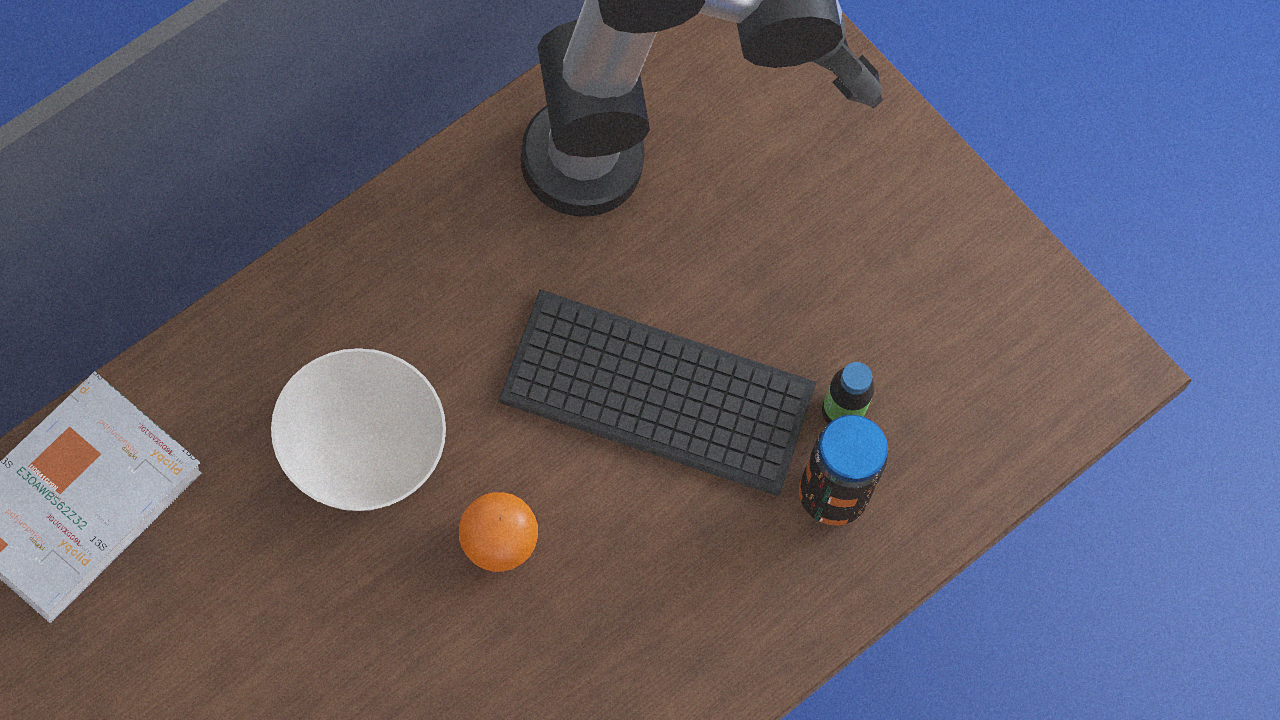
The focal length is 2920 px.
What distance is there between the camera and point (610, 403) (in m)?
2.962

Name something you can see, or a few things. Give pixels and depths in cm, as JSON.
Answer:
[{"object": "jar", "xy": [843, 470], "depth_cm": 282.9}, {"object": "bottle", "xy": [849, 392], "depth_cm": 292.1}]

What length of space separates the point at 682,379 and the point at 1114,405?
1.486 feet

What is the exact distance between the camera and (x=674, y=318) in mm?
3024

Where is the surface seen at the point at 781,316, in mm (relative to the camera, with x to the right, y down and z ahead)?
(147, -45, 3037)

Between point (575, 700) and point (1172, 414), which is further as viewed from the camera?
point (1172, 414)

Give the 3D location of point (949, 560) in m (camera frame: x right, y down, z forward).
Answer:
(0.313, 0.203, 2.948)

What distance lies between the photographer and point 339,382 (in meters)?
2.937

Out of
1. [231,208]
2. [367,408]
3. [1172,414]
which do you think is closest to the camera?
[367,408]

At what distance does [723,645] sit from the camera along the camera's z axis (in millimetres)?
2891

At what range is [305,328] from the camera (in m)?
2.982

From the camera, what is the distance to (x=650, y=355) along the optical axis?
2987 millimetres

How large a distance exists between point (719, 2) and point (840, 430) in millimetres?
438

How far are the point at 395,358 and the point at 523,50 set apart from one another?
2.345 feet

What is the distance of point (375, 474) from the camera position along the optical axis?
292.3 centimetres

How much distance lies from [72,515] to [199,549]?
128 millimetres

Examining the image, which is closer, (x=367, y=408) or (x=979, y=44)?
(x=367, y=408)

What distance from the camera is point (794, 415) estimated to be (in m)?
2.979
